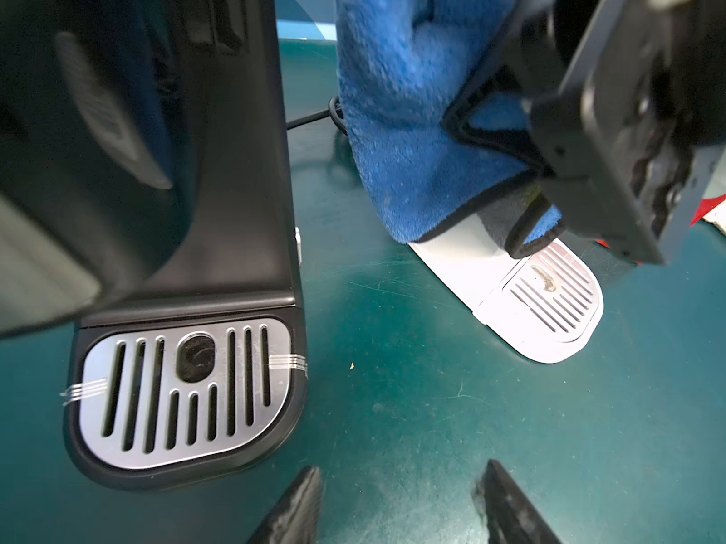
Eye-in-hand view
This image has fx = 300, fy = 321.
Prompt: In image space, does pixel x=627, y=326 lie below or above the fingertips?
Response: above

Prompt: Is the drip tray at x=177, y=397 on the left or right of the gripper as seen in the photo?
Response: left

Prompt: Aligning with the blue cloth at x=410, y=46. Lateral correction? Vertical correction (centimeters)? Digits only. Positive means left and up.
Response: (-0.3, +10.5)

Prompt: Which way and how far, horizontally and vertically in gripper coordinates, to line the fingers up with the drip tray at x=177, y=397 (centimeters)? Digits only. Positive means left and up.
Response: (+12.0, -3.8)

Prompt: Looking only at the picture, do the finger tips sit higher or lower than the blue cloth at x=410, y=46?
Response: lower

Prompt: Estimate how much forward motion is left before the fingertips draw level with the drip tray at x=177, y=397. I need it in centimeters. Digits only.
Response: 5.6

